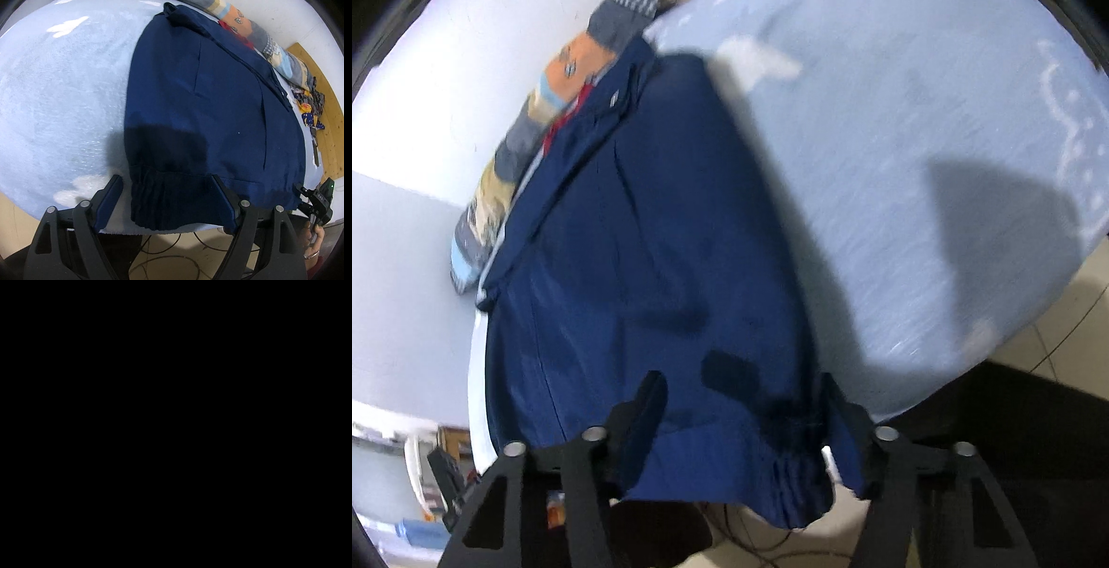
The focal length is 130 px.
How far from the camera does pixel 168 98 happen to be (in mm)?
106

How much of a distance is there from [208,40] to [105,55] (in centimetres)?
17.4

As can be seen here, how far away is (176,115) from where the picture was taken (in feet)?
0.350

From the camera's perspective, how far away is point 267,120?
17.5 centimetres

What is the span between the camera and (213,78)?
5.34 inches

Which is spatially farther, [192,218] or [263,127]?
[263,127]

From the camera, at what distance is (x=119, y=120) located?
0.308 feet

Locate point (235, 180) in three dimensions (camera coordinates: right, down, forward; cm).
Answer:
(7.4, 4.1, 12.6)

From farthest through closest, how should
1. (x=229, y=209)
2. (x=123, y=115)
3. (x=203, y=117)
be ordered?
(x=203, y=117), (x=123, y=115), (x=229, y=209)

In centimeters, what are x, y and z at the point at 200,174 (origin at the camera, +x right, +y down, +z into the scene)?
(2.9, 2.8, 10.9)

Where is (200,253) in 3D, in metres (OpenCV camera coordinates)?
(0.190, 0.621, 0.528)

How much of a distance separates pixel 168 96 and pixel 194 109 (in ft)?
0.086

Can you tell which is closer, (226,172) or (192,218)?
(192,218)

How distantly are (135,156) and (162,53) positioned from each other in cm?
10.4

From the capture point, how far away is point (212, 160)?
0.116 m

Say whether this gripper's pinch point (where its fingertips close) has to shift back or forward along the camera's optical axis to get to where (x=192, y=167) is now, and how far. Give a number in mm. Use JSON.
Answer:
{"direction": "back", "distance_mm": 23}

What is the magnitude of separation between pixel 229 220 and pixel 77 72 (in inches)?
6.72

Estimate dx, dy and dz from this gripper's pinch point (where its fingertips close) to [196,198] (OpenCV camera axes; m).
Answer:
(0.025, 0.013, -0.028)

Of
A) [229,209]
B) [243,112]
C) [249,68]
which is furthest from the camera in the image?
[249,68]

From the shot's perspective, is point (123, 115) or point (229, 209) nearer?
point (229, 209)

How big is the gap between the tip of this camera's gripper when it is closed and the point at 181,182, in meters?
0.032

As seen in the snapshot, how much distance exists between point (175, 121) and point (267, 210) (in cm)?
9.7

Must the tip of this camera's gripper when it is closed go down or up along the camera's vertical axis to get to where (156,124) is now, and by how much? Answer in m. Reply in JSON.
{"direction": "up", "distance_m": 0.048}

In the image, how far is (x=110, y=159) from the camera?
85mm

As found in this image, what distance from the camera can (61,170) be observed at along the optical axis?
67 mm

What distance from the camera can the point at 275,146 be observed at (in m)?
0.170

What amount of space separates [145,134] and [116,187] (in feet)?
0.146
